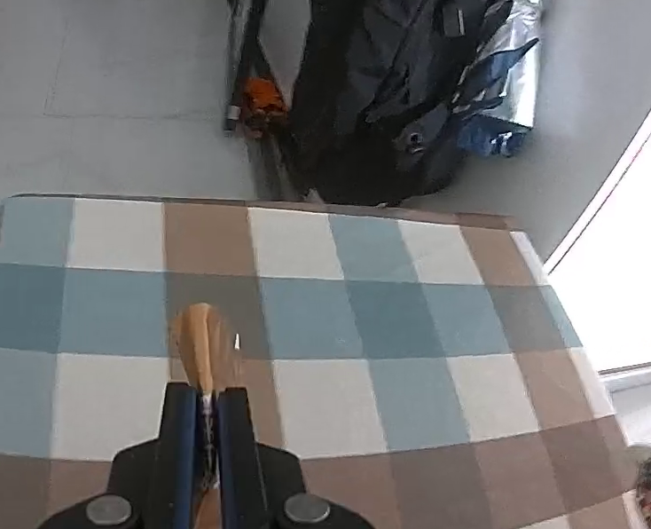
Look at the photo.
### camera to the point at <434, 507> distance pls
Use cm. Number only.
29.5

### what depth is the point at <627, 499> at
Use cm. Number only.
33.9

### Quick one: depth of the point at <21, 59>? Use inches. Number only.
46.7

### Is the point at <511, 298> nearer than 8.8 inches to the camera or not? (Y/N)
N.

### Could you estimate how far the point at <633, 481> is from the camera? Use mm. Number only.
350

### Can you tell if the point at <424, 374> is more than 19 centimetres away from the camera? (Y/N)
Y.

